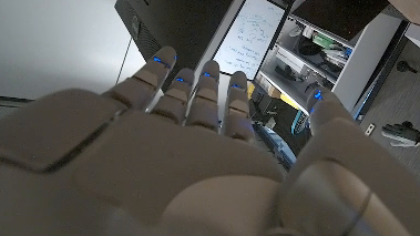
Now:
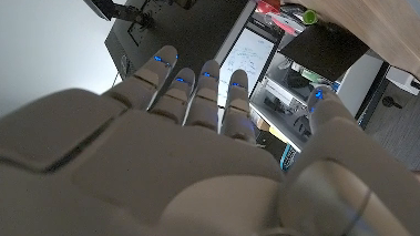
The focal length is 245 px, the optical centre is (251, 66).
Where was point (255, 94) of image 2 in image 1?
[266, 62]
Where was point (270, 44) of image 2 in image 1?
[281, 11]
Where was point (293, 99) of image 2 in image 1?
[304, 66]
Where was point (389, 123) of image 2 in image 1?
[403, 88]
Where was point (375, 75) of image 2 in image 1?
[391, 37]
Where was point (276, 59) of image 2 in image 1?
[287, 27]
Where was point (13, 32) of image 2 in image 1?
[25, 3]
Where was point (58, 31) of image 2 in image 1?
[68, 1]
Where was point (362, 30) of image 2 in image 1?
out of view
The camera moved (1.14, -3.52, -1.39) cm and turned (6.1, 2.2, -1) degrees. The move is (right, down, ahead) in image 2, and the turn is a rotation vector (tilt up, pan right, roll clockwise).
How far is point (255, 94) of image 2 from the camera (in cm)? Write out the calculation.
Match in image 1: (266, 62)
Lens distortion: small
With the camera's turn undone = (266, 62) rotated by (-6.1, -2.2, 1) degrees = (256, 88)
Disparity in y = 88 - 94 = -6 px, too small to triangulate
Estimated depth: about 270.2 cm
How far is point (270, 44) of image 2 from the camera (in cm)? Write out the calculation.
Match in image 1: (281, 11)
Lens distortion: small
With the camera's turn undone = (281, 11) rotated by (-6.1, -2.2, 1) degrees = (272, 38)
Disparity in y = 38 - 44 = -6 px, too small to triangulate
Estimated depth: about 252.1 cm
